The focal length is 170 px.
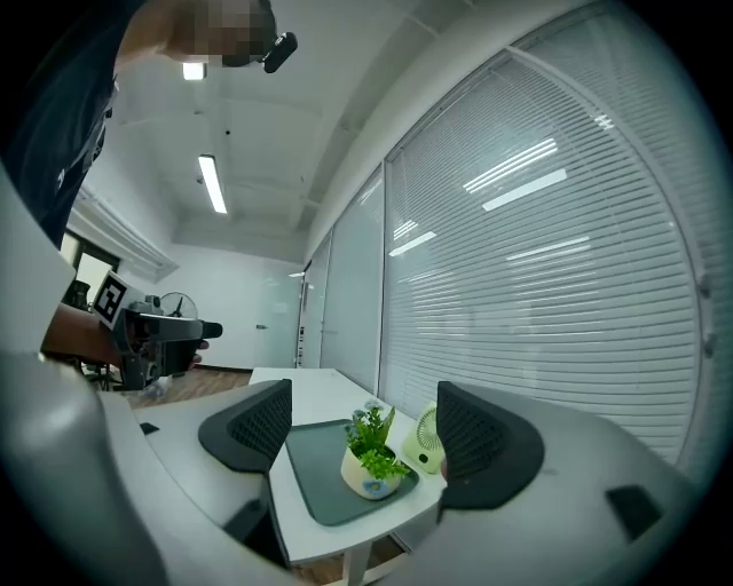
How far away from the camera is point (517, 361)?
0.308m

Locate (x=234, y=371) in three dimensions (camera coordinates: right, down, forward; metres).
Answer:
(-2.146, 1.265, 2.302)

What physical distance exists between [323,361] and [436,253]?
1310 mm

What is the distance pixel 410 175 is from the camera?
716mm

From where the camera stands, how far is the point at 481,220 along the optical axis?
41.2 cm

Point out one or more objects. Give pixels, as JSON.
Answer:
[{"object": "potted flower", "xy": [373, 464]}]

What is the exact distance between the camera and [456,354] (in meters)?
0.453

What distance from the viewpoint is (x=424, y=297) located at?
0.587 meters

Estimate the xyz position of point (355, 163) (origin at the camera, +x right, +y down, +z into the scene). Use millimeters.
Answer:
(-88, -1204, 1363)

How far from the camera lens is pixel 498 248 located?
0.373 m

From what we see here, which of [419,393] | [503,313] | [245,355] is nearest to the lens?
[503,313]

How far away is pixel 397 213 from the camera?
2.535 ft

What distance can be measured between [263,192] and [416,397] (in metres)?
2.947

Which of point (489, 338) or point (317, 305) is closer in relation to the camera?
point (489, 338)

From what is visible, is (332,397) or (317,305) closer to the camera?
(332,397)

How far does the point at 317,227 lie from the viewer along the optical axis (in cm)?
239.5

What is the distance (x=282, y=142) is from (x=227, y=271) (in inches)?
84.02

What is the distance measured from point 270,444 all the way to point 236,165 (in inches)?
108.85
